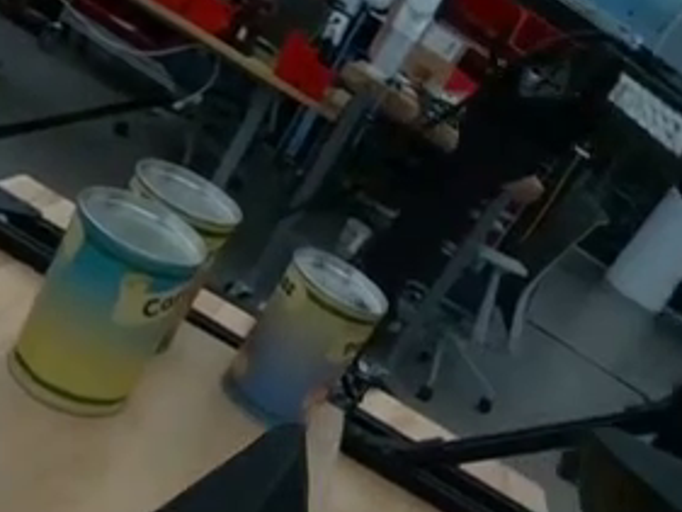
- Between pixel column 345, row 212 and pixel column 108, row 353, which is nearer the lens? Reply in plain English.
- Closer: pixel column 108, row 353
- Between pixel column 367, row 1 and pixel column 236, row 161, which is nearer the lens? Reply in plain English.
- Closer: pixel column 367, row 1
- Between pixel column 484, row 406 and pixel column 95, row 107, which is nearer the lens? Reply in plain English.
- Closer: pixel column 484, row 406
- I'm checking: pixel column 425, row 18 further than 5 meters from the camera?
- nope
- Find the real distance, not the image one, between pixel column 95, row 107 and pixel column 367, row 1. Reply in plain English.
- My estimate is 1.80 meters.
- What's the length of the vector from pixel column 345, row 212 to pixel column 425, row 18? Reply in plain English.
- Around 0.98 meters, point to point.
